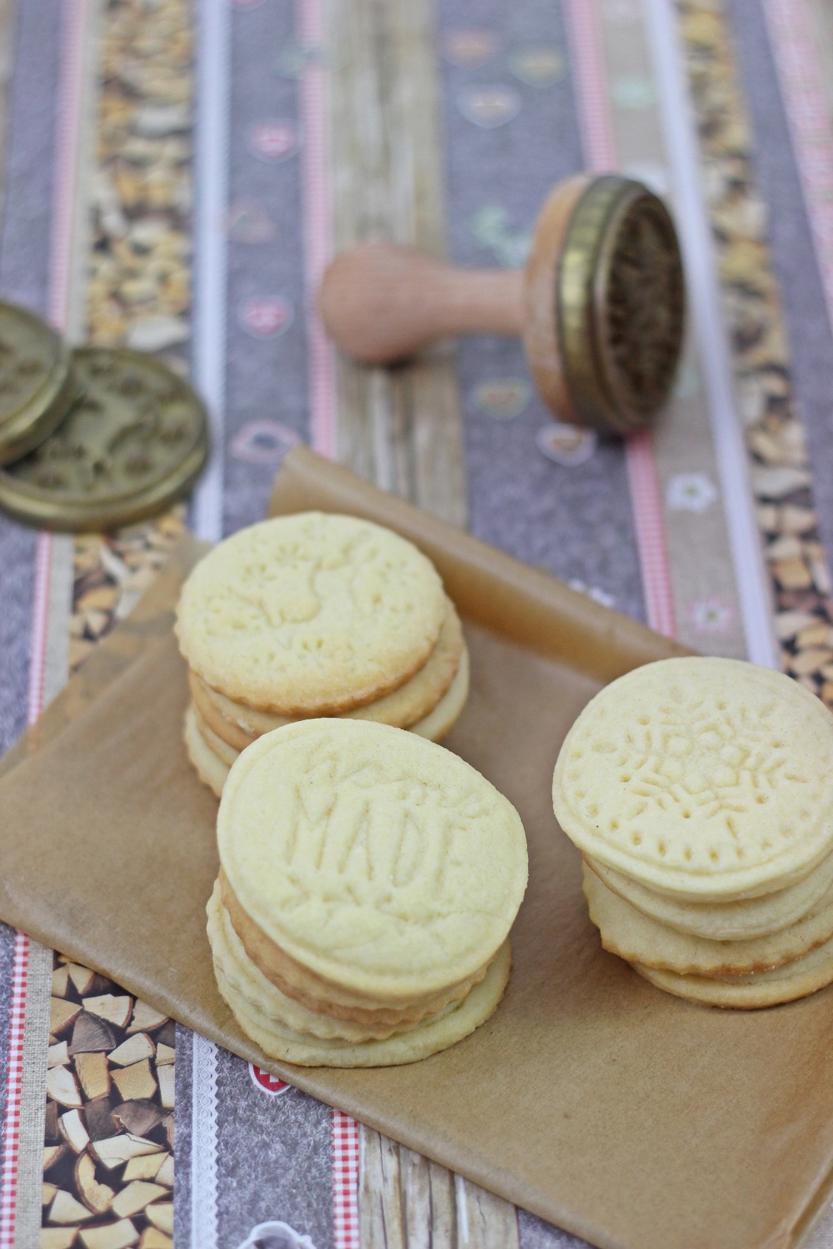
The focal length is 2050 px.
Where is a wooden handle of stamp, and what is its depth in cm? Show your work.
Pixel: (411, 302)
Edges: (319, 302), (521, 300)
Apparent size = √((521 − 319)² + (302 − 300)²) = 202 px
Actual size ≈ 5.7 cm
Depth = focal length × actual size / apparent size = 2050 × 5.7 / 202 = 57.8 cm
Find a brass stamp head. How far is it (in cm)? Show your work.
Pixel: (621, 306)
Edges: (618, 431), (621, 179)
Apparent size = √((621 − 618)² + (431 − 179)²) = 252 px
Actual size ≈ 6.7 cm
Depth = focal length × actual size / apparent size = 2050 × 6.7 / 252 = 54.5 cm
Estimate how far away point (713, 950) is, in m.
0.45
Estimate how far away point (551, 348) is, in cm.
54.1
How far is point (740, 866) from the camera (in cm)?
43.2
